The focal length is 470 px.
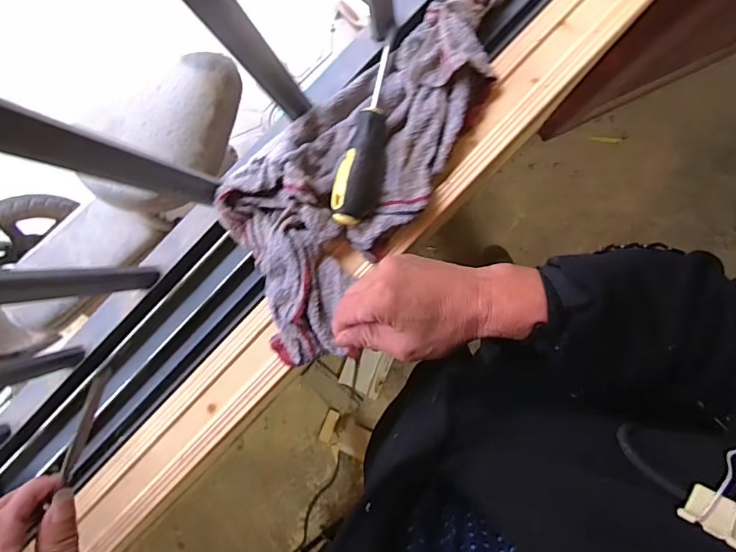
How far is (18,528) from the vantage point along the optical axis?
1.089 feet

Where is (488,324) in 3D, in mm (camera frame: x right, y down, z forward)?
(88, 34, 348)

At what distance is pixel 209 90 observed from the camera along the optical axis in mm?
693

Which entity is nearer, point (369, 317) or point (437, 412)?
point (369, 317)

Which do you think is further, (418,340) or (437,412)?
(437,412)

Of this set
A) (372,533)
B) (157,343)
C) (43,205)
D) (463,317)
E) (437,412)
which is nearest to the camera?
(372,533)

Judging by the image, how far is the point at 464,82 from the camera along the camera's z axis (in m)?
0.412

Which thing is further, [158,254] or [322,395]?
[322,395]

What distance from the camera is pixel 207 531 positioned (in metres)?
1.539

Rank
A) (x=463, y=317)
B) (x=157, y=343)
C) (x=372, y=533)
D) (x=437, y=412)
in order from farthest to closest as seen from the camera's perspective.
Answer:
1. (x=157, y=343)
2. (x=437, y=412)
3. (x=463, y=317)
4. (x=372, y=533)

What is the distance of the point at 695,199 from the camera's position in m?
1.368

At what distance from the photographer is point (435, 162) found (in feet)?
1.387

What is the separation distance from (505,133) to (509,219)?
97.9cm

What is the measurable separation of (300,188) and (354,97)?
0.348ft

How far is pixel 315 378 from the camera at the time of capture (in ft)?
4.790

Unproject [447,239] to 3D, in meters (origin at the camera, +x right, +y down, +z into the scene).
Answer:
(0.234, -0.112, 1.380)

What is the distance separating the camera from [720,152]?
4.447 feet

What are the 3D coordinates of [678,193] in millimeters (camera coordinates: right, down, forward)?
(913, -247, 1372)

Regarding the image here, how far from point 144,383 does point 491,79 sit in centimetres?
45.5

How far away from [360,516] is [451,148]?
11.73 inches

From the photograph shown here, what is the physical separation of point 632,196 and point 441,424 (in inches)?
50.28

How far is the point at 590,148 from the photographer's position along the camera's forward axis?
4.456 ft

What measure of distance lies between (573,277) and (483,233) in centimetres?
106.6
